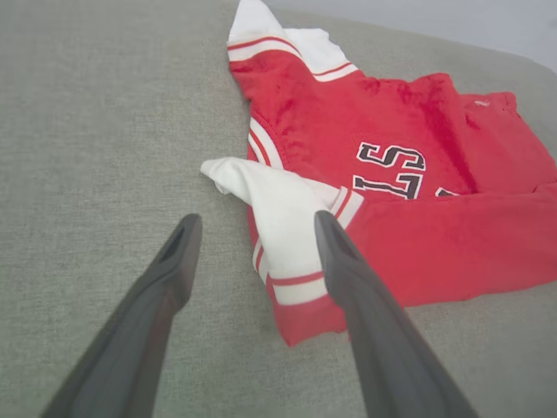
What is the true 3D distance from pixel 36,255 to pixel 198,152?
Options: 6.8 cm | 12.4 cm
12.4 cm
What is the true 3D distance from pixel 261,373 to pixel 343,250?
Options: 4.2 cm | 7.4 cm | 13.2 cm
13.2 cm
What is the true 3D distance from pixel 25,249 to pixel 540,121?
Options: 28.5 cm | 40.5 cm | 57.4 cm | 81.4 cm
57.4 cm
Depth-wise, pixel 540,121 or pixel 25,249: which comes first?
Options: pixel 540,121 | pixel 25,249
pixel 25,249
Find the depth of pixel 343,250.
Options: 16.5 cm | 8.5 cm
8.5 cm
